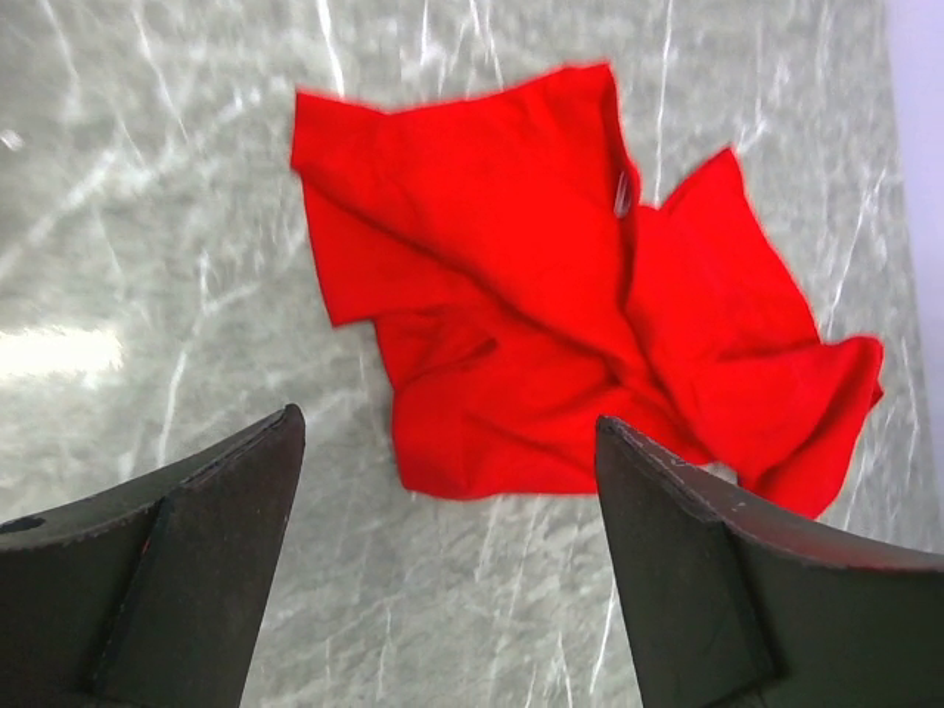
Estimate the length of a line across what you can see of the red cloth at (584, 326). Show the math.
True size ~ 27.8 cm
Opposite edges: (576, 492), (597, 65)
Apparent size = sqrt((597 - 576)**2 + (492 - 65)**2) = 428 px
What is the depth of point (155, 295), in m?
0.26
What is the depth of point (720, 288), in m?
0.43
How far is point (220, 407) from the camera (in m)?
0.27
